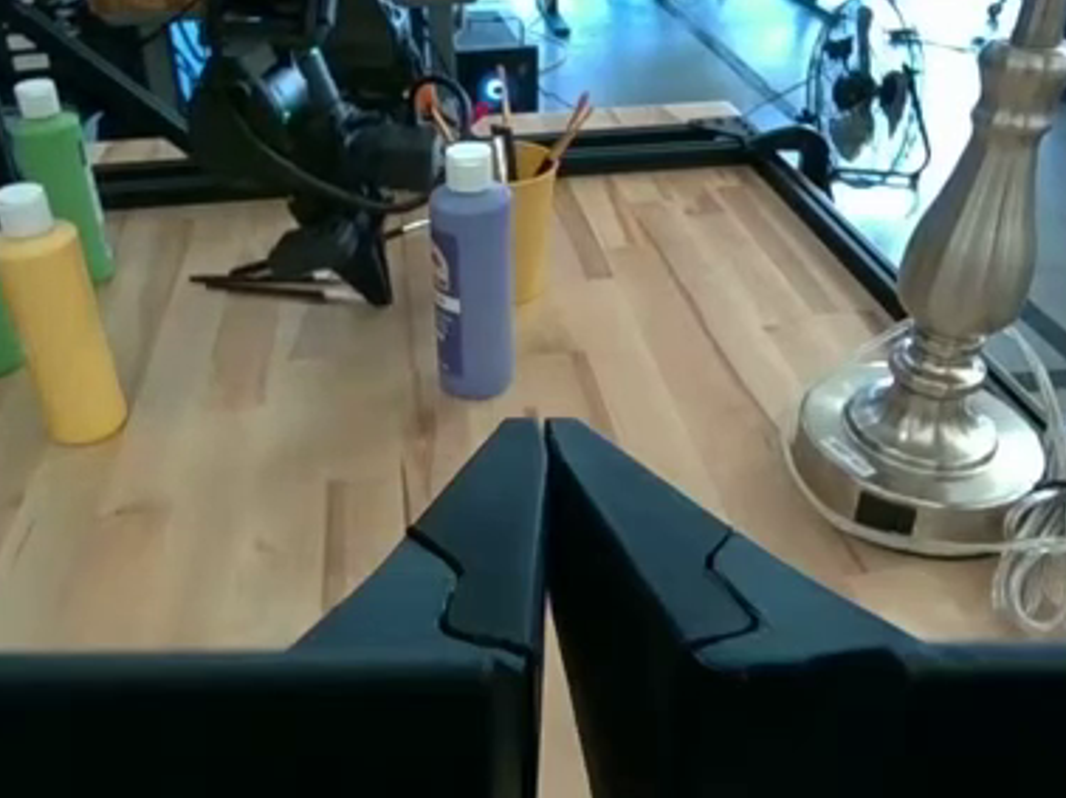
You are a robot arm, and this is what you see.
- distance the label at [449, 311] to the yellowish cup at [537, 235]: 0.125 meters
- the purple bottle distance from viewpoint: 0.531 meters
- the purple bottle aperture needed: 0.046 meters
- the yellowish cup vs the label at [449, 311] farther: the yellowish cup
